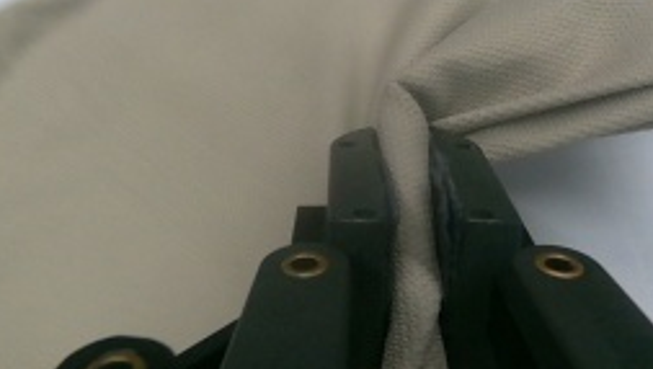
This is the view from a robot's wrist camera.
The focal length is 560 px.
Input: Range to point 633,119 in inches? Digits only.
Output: 4
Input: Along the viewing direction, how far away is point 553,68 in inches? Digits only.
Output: 4
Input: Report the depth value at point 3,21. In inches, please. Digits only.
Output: 6
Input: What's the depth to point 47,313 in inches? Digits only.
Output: 5
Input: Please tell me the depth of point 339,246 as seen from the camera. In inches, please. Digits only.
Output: 3
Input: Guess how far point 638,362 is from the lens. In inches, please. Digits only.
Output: 2
